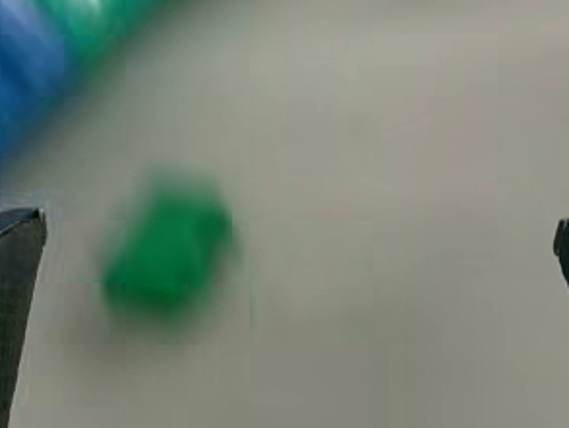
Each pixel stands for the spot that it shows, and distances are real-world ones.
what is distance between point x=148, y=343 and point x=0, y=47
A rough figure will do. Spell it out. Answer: Eight centimetres.
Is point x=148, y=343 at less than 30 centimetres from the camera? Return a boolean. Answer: True
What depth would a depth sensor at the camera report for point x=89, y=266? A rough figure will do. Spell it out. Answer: Nineteen centimetres.
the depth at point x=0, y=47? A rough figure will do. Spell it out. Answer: Eighteen centimetres.
